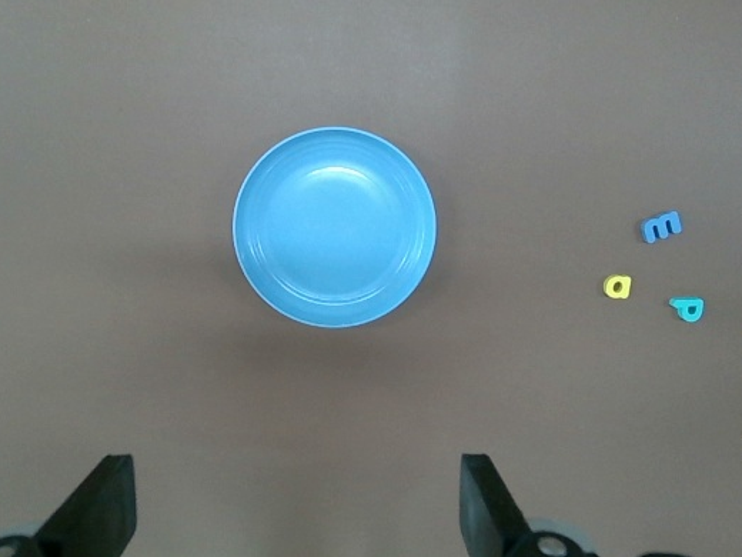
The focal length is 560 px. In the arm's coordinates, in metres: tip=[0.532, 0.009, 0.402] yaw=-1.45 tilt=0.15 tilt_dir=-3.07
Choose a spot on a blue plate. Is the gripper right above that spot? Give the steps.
Blue plate: pixel (334, 209)
Where the gripper would land: (326, 227)
Gap right in the image ≈ 0.009 m
Gap up in the image ≈ 0.018 m
Image right, in the arm's axes = (cos(yaw), sin(yaw)) = (cos(-1.45), sin(-1.45)) = (0.121, -0.993)
Image up, in the arm's axes = (-sin(yaw), cos(yaw)) = (0.993, 0.121)
Move = gap right × image right + gap up × image up = 0.009 × (0.121, -0.993) + 0.018 × (0.993, 0.121) = (0.019, -0.007) m
Goal = tip + move = (0.532, 0.009) + (0.019, -0.007) = (0.551, 0.002) m
Length of the move = √(0.019² + (-0.007)²) = 0.02025 m
Lined up (within 0.02 m)? 0.02025 ≥ 0.02, so no
